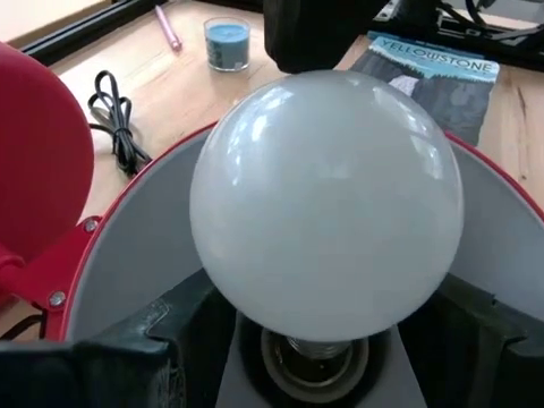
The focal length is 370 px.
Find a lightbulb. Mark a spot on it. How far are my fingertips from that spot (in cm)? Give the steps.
Where the fingertips would meet: pixel (319, 271), depth ~ 11.0 cm
Lightbulb: pixel (324, 204), depth ~ 6.6 cm
Forward = object depth - fingertip depth = 6.6 - 11.0 = -4.4 cm
Right of the fingertips ~ -0.3 cm
Down from the fingertips ~ -1.9 cm
Straight-line distance = sqrt(forward**2 + right**2 + down**2) = sqrt((-4.4)**2 + (-0.3)**2 + (-1.9)**2) = 4.8 cm
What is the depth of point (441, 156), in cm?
6.9
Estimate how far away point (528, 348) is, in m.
0.056
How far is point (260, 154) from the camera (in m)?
0.069
